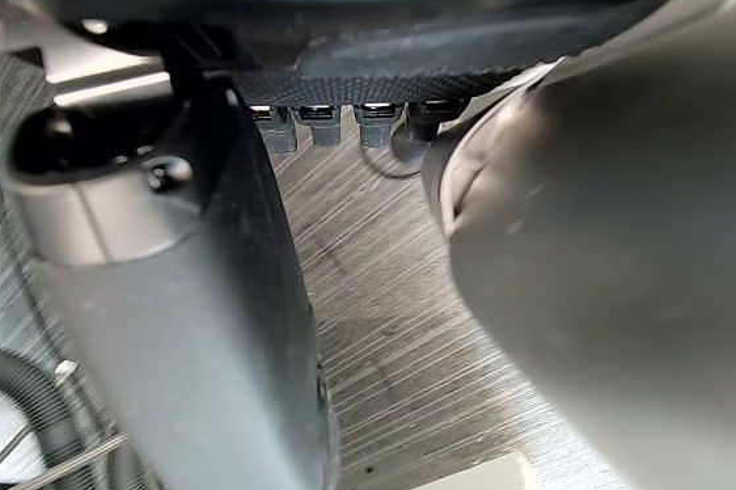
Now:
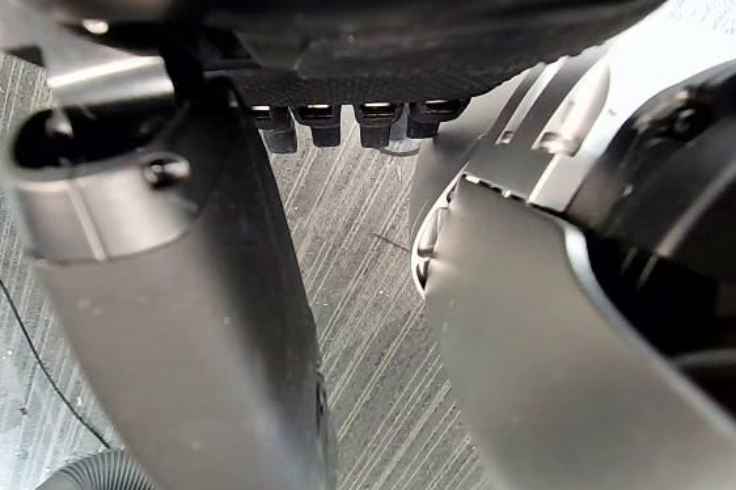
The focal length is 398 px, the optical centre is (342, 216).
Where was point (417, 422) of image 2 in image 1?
hidden
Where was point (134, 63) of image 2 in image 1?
moved
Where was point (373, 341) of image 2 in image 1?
hidden
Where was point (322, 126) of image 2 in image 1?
on the gripper
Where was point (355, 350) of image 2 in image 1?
hidden
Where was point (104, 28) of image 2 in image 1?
on the gripper
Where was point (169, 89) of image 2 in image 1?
on the gripper
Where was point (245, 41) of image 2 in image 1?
on the gripper
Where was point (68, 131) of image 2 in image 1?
on the gripper
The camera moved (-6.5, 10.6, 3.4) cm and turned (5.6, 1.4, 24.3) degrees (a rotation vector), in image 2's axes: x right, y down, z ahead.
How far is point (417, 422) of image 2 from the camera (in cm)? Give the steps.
Same point in image 1: hidden, so can't triangulate
Depth ≈ 74.6 cm
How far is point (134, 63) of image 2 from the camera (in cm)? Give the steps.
Same point in image 1: it moved, so can't triangulate
Depth ≈ 5.0 cm
